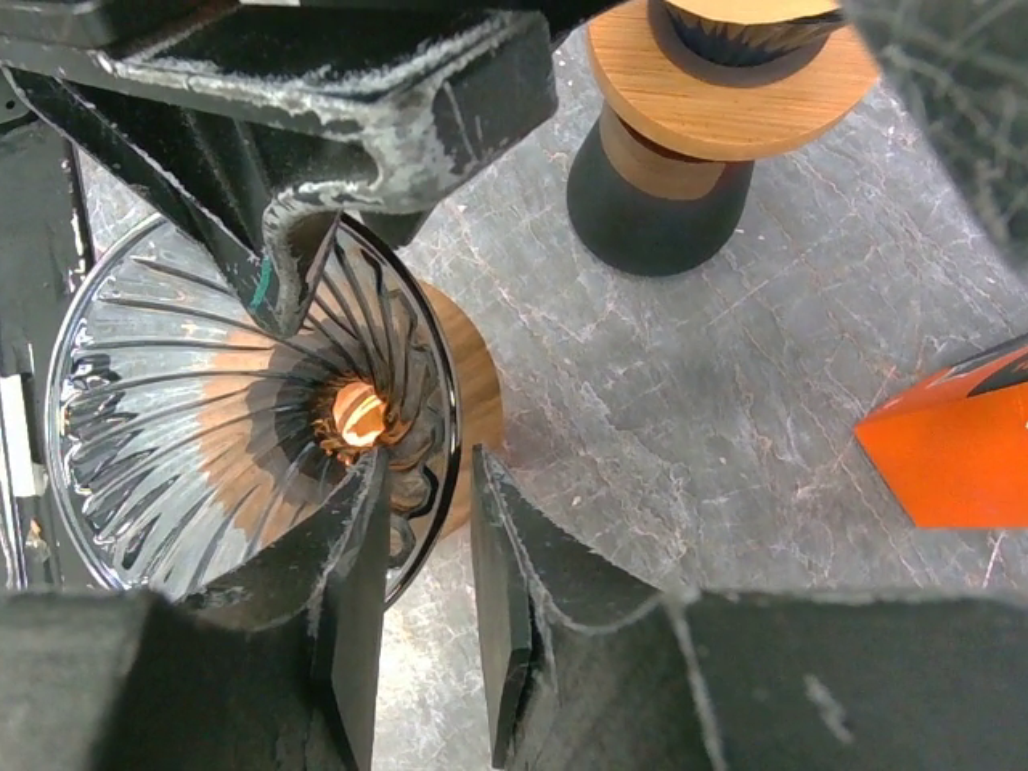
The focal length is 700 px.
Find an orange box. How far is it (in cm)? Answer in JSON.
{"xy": [977, 473], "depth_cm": 25.8}
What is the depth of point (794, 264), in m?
0.356
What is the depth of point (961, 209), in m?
0.353
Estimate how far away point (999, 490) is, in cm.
25.3
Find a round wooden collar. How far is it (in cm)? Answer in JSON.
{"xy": [712, 121], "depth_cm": 22.4}
